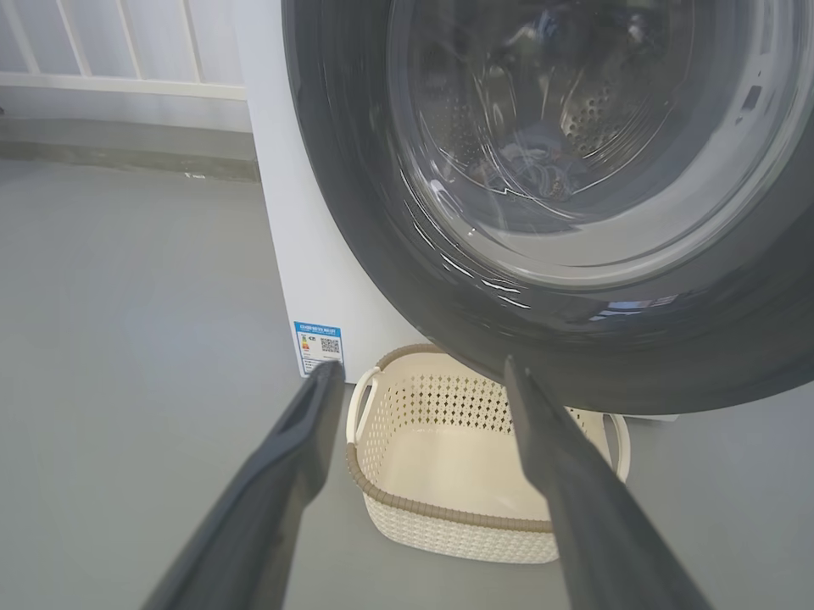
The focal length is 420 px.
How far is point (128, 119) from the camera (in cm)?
114.5
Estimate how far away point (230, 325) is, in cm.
68.9
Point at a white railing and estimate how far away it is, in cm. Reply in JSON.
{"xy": [125, 85], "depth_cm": 102.6}
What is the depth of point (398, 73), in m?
0.356
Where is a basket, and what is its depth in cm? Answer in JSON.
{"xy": [420, 424], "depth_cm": 55.0}
